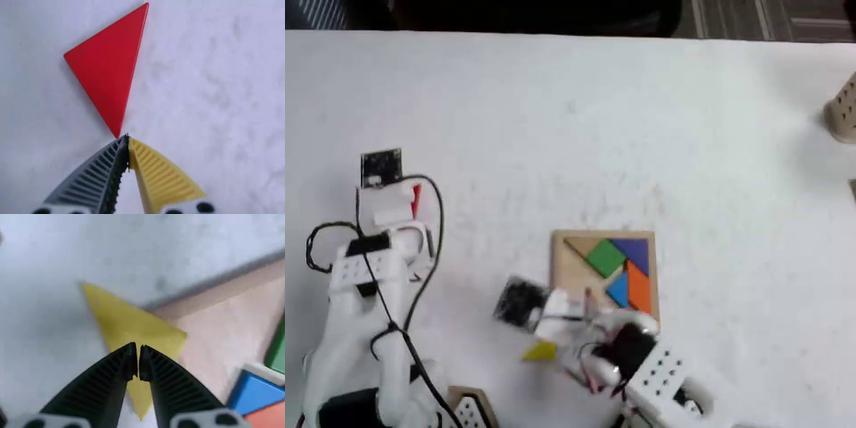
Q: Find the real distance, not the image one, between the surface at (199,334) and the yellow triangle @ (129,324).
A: 0.046m.
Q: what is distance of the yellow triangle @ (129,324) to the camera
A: 0.149m.
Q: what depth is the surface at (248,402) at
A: 0.155m.
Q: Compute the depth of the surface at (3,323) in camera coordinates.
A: 0.145m.
